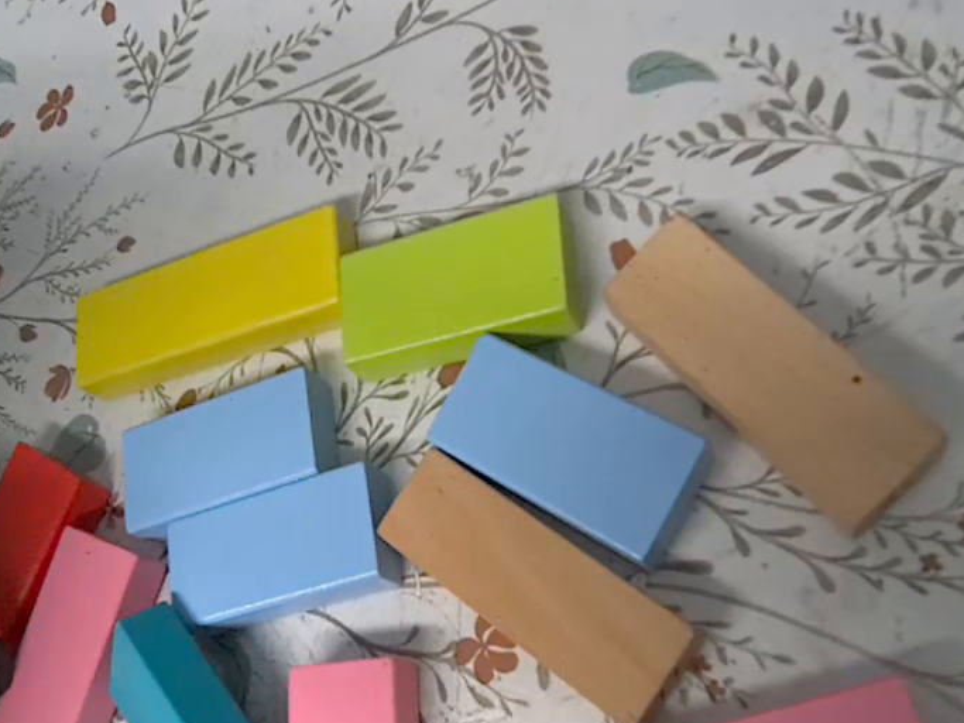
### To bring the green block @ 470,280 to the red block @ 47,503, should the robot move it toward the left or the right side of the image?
left

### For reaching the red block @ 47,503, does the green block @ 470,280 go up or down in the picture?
down

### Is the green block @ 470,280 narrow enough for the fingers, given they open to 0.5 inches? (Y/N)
N.

